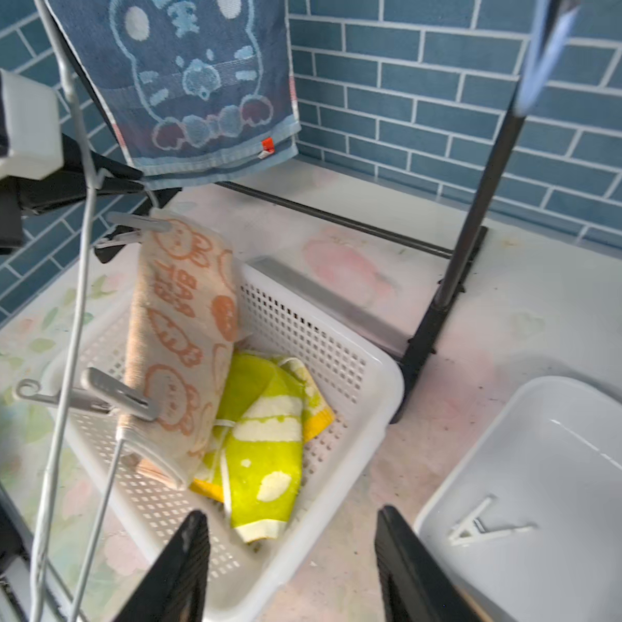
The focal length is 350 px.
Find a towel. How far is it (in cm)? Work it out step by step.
Location: (186, 66)
Endpoints: (94, 95), (290, 73)
Apparent size = √((290 - 94)² + (95 - 73)²) = 197 px
Actual size ≈ 24.1 cm
Distance from the camera = focal length · actual size / apparent size = 350 · 24.1 / 197 = 42.8 cm
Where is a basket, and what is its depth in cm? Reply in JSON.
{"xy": [358, 379], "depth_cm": 38.7}
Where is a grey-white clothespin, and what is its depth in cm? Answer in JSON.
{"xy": [469, 532], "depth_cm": 34.2}
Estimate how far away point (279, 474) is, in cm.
38.1
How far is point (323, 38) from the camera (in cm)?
55.7
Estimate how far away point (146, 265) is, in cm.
30.2
